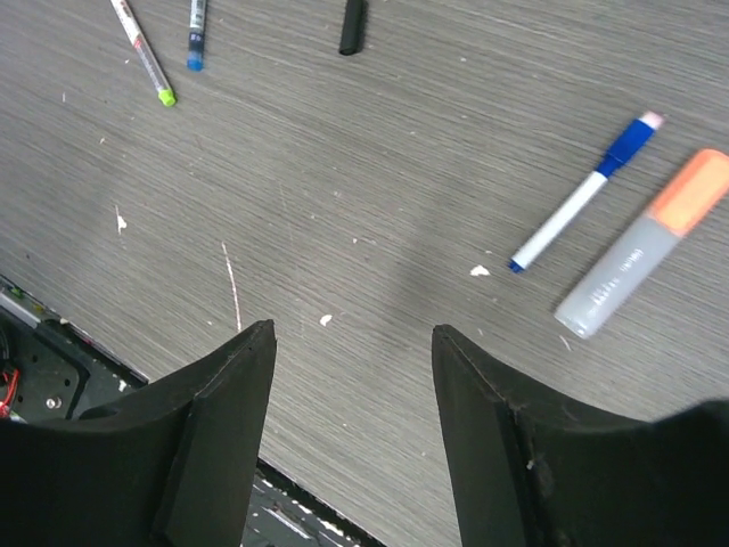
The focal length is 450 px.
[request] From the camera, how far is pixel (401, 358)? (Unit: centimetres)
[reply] Approximately 29.1 cm
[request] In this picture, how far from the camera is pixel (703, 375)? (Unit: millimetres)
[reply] Approximately 242 mm
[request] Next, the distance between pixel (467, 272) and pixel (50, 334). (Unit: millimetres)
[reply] Approximately 351 mm
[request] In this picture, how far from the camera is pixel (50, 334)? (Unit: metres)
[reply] Approximately 0.380 m
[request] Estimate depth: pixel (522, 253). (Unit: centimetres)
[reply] Approximately 26.0 cm
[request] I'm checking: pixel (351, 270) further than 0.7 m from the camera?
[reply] No
